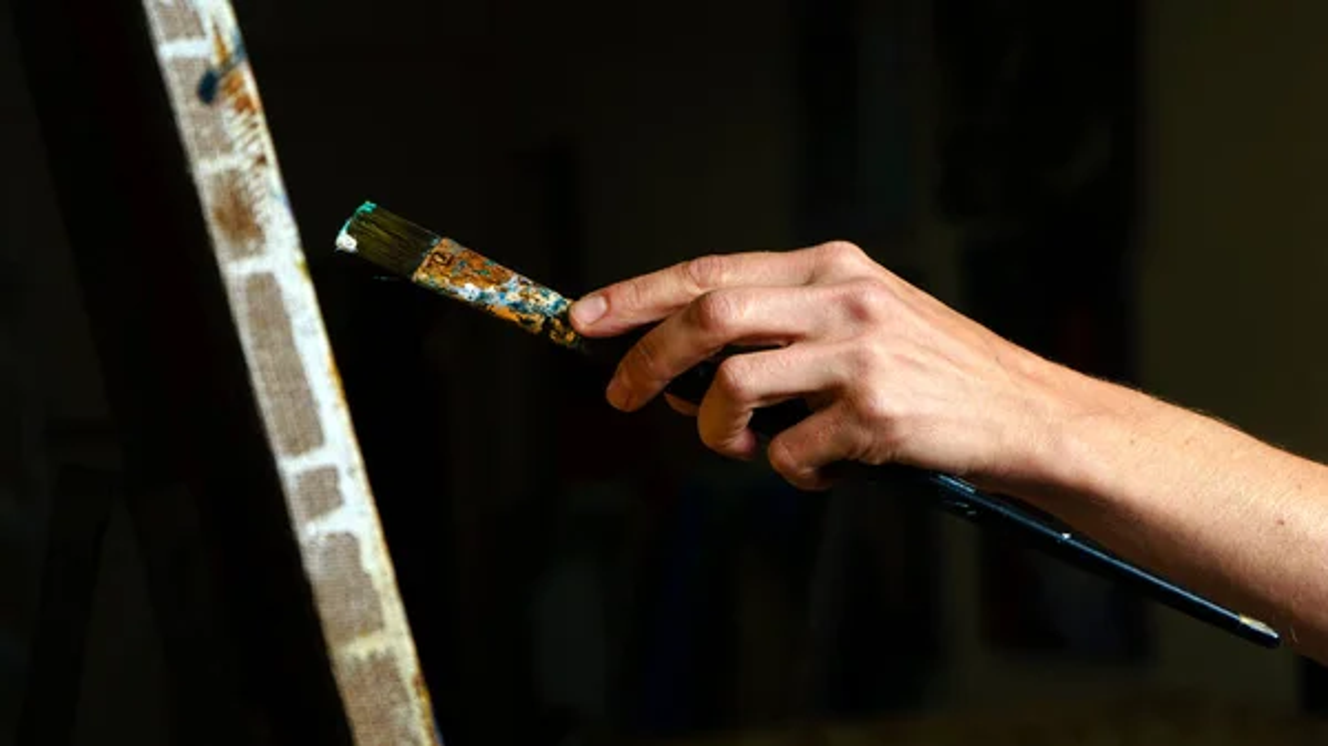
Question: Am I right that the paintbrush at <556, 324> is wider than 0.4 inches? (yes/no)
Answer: Yes

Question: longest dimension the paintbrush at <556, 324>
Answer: Approximately 13 inches

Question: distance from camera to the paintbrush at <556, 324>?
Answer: Approximately 30 inches

